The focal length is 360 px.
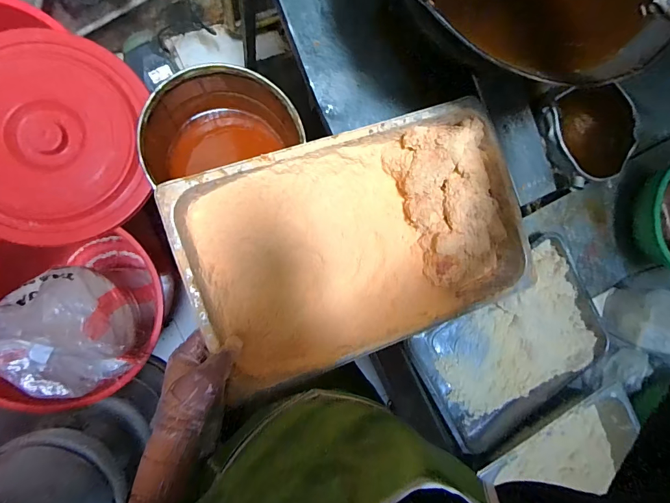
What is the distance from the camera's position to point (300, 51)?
63.7cm

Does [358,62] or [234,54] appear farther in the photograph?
[234,54]

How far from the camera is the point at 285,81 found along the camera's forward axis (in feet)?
4.462

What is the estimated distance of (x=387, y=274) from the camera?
66.4 cm

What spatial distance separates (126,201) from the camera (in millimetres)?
958

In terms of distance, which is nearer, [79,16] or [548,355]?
[548,355]

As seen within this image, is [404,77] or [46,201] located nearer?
[404,77]

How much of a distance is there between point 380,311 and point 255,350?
0.223 metres

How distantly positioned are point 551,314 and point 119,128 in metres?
1.093

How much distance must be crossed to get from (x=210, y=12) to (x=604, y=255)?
1.469 metres

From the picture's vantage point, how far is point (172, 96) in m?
0.744

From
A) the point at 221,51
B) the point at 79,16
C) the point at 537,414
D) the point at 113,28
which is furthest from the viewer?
the point at 221,51

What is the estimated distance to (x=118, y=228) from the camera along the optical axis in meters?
0.963

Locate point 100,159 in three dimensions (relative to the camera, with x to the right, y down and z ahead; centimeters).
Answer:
(-60.1, -23.6, 93.7)

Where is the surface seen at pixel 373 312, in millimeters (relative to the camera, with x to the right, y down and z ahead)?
(68, 108, 644)

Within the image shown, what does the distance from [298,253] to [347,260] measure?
93mm

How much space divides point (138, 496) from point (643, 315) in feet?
2.905

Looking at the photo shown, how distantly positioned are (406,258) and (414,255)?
1.8 centimetres

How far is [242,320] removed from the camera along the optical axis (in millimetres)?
594

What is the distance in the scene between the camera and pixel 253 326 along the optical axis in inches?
23.65

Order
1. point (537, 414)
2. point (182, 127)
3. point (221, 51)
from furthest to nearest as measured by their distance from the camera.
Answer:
point (221, 51), point (182, 127), point (537, 414)

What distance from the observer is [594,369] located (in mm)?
802

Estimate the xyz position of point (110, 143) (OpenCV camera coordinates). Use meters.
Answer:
(-0.573, -0.274, 0.930)
